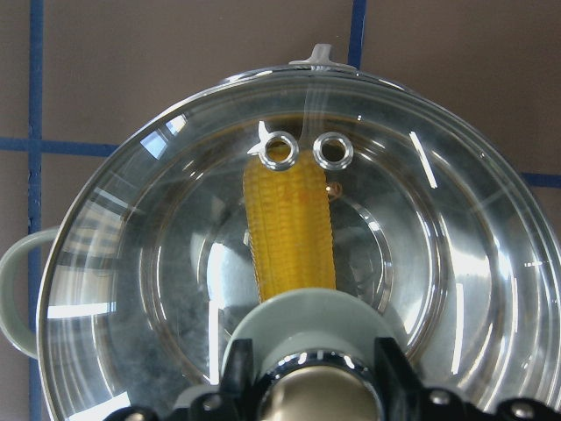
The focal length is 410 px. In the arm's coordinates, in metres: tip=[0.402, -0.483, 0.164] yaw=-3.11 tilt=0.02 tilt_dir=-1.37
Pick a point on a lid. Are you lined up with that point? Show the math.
Lid: at (436, 236)
Spot straight below the gripper: (313, 360)
Offset right in the image: about 0.083 m
Offset up in the image: about 0.034 m
Image right, in the arm's axes = (cos(yaw), sin(yaw)) = (cos(-3.11), sin(-3.11)) = (-1.000, -0.032)
Image up, in the arm's axes = (-sin(yaw), cos(yaw)) = (0.032, -1.000)
Move = offset right * image right + offset up * image up = 0.083 * (-1.000, -0.032) + 0.034 * (0.032, -1.000) = (-0.082, -0.037) m
New position = tip + move = (0.402, -0.483) + (-0.082, -0.037) = (0.320, -0.520) m
Distance to move = sqrt((-0.082)^2 + (-0.037)^2) = 0.090 m
Lined up (within 0.02 m)? 0.090 >= 0.02, so no
